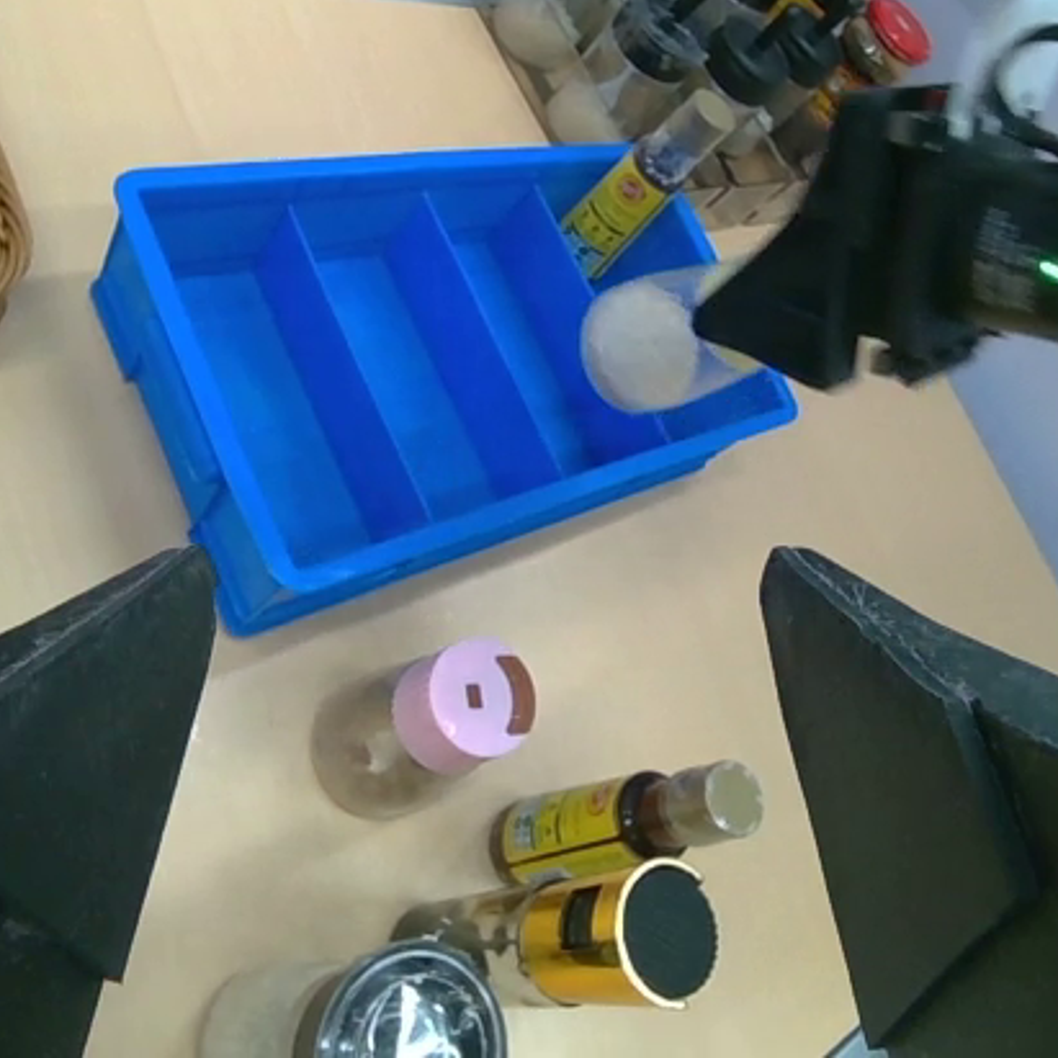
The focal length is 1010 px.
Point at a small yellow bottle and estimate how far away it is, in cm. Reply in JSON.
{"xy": [608, 220], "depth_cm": 60.4}
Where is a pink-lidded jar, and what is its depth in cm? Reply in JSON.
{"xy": [408, 729], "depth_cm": 38.4}
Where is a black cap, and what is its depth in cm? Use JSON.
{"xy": [745, 60], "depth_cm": 68.8}
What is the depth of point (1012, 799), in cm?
7.5
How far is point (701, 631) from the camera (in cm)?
59.8
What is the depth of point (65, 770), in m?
0.104
